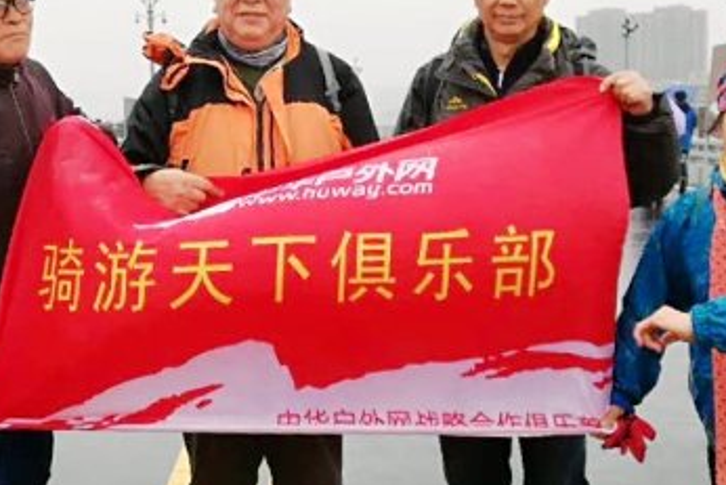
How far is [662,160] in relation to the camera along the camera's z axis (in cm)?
328

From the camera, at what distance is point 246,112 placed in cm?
342

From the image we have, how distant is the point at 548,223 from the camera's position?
126 inches

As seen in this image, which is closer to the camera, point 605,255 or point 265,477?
point 605,255

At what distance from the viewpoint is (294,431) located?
321cm

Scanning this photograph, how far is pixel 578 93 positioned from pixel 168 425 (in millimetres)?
1308

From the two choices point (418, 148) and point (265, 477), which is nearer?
point (418, 148)

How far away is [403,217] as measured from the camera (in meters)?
3.19

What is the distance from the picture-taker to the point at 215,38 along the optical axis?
349cm

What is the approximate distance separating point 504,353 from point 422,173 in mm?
488

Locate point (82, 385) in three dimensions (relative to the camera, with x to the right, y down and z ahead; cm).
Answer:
(-69, 35, 319)

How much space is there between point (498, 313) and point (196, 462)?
38.6 inches

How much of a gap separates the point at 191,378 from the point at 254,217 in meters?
0.42

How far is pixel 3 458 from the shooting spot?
3734 mm

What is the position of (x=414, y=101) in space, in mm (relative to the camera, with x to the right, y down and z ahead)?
(146, -400, 3710)

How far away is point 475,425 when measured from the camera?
320 centimetres

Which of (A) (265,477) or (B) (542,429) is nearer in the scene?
(B) (542,429)

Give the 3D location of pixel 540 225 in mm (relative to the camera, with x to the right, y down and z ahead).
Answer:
(430, -41, 3190)

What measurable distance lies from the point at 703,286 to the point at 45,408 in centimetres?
160

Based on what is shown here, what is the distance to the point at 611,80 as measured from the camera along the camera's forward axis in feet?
10.7

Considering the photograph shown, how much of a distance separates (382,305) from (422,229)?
0.68ft
